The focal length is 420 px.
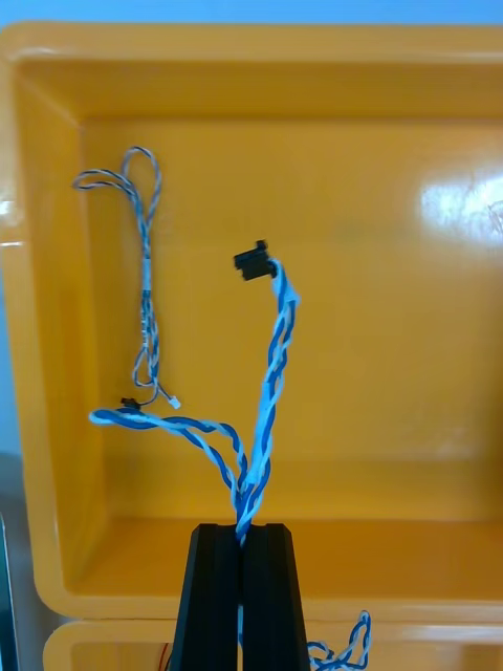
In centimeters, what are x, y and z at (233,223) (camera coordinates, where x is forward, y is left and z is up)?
(25.4, 0.6, 6.8)

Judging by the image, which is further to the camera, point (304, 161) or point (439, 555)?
point (439, 555)

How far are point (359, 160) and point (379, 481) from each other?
0.213 metres

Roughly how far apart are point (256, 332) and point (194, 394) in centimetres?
5.9

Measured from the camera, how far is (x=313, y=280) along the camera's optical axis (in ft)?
0.854

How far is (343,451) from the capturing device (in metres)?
0.285

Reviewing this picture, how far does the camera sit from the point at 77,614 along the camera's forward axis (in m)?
0.238

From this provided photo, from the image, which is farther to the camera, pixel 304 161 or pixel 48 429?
pixel 304 161

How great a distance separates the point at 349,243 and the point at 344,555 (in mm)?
200

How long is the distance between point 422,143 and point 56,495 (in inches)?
11.40

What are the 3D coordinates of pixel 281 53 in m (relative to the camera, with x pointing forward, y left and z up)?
(0.175, -0.017, 0.120)

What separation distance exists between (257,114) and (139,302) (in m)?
0.133

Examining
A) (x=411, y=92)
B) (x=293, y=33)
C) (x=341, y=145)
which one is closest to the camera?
(x=293, y=33)

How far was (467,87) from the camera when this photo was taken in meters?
0.202

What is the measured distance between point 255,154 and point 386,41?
0.299ft

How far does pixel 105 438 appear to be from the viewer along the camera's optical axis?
28.4cm

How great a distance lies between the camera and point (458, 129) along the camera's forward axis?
241 mm

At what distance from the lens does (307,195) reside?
25.0 centimetres

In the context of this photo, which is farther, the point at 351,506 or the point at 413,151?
the point at 351,506

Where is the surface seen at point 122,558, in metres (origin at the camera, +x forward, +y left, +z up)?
(0.263, 0.077, -0.143)

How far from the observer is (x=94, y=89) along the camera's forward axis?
8.11 inches

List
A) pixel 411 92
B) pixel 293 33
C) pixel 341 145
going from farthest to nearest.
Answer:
pixel 341 145, pixel 411 92, pixel 293 33

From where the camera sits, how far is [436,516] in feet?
0.970
